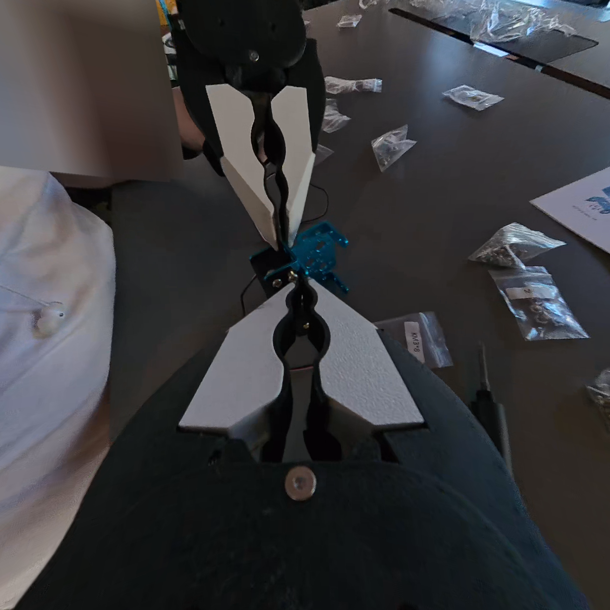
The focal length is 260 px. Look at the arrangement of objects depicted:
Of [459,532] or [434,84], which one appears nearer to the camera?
[459,532]

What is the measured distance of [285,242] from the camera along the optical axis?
0.172 meters

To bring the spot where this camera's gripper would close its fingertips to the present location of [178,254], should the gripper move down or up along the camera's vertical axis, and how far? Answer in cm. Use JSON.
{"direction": "up", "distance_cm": 3.8}

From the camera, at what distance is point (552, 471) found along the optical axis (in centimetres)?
13.9

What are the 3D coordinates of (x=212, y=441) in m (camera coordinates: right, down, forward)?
(-0.022, 0.033, 0.061)

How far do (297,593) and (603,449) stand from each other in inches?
7.79

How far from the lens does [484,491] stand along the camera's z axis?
0.171 ft

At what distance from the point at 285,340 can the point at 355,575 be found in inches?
2.86

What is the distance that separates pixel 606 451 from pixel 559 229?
0.558ft

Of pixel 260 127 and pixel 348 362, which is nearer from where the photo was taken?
pixel 348 362

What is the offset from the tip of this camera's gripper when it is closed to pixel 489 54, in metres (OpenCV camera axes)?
(0.278, -0.363, 0.230)

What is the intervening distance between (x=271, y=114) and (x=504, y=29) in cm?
52.1

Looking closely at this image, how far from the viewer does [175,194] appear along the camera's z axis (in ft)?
1.006

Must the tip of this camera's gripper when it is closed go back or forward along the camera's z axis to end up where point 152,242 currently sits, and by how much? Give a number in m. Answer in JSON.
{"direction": "forward", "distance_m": 0.117}

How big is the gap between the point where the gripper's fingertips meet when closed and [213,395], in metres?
0.093

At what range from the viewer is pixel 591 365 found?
16.2 centimetres

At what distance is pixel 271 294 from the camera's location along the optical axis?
0.165 meters

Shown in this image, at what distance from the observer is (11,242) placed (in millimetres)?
176

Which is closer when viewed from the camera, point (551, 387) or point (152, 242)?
point (551, 387)

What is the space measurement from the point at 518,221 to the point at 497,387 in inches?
6.09

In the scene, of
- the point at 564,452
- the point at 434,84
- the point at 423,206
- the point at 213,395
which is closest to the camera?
the point at 213,395

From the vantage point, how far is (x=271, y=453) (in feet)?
0.522

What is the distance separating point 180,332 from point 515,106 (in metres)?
0.456

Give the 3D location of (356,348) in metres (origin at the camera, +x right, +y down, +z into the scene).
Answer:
(0.018, 0.015, 0.088)

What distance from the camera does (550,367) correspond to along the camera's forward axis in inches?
6.46

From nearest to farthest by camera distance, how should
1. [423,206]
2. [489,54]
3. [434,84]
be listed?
[423,206] < [434,84] < [489,54]

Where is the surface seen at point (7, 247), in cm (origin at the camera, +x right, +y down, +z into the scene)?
(-20.1, -3.9, 17.3)
